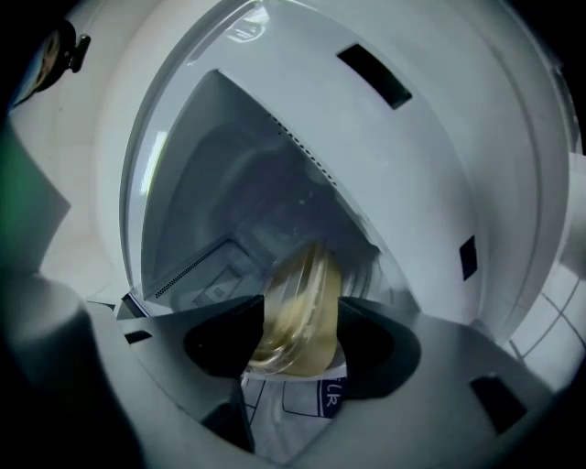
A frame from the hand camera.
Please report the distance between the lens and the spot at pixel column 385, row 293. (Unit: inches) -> 4.1 in.
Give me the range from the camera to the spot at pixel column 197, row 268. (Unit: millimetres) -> 245 mm.
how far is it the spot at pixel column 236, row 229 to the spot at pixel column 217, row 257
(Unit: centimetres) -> 9.5 cm.
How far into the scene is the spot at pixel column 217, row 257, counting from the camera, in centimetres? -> 30.7 cm.
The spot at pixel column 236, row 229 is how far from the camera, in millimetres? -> 365 mm.
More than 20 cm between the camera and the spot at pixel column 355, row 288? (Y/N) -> N.
